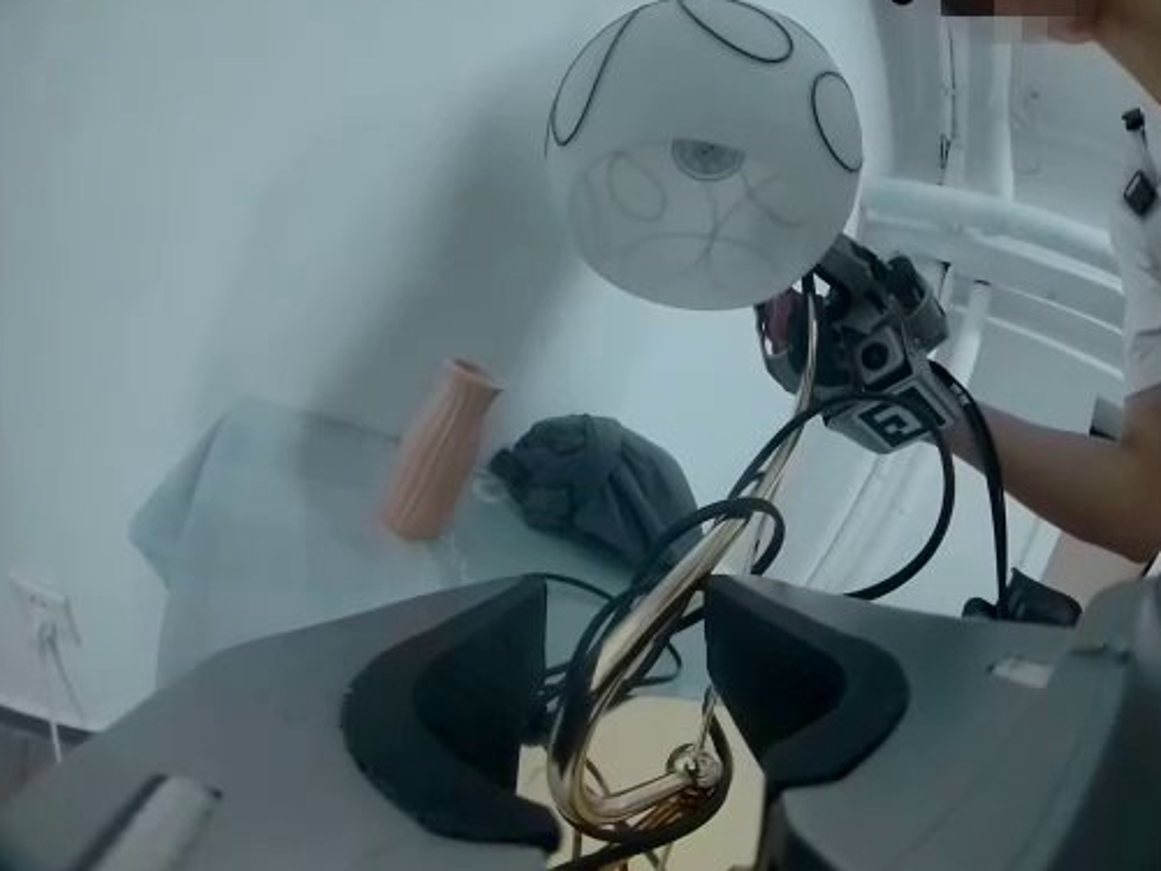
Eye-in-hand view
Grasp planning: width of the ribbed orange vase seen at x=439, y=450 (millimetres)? 48 millimetres
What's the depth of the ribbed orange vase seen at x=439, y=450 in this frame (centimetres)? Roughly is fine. 21 centimetres
